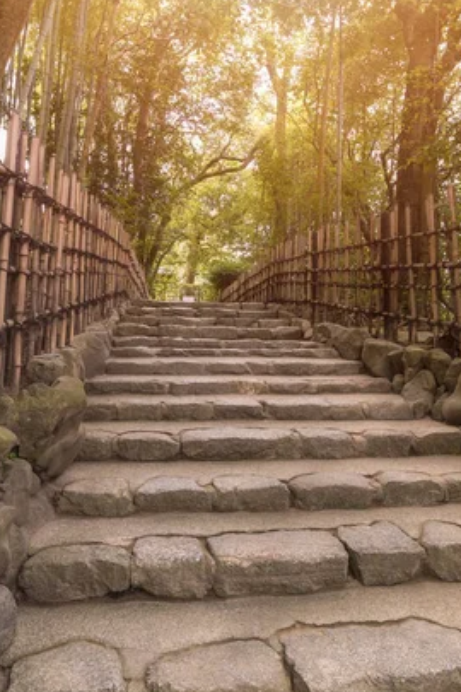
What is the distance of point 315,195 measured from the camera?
11748 mm

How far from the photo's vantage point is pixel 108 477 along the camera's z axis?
9.65 ft

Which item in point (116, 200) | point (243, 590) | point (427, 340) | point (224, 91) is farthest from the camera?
point (224, 91)

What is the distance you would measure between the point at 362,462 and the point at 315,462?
300 millimetres

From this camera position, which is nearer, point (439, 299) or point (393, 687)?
point (393, 687)

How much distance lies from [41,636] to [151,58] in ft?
32.6

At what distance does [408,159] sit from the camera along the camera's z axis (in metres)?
6.50

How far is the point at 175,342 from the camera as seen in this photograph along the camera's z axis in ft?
18.6

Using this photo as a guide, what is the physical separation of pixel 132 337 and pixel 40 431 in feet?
10.9

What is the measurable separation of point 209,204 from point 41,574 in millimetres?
21612

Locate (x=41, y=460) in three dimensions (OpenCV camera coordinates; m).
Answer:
(-0.94, 0.56, 2.65)

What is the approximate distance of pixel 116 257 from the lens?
7.17m

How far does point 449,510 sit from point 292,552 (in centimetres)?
104

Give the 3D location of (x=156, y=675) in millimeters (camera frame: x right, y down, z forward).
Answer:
(-252, 1099, 1888)

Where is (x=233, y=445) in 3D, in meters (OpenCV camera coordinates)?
(0.01, 0.60, 3.32)

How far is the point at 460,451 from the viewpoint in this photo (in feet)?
11.6

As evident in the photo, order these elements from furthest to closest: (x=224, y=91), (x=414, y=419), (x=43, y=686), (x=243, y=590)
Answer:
(x=224, y=91) > (x=414, y=419) > (x=243, y=590) > (x=43, y=686)

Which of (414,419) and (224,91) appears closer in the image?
(414,419)

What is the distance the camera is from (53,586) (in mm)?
2241

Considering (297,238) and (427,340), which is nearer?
(427,340)

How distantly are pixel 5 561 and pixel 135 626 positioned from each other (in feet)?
1.84

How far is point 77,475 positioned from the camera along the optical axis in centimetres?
295

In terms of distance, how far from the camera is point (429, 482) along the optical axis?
2998 mm
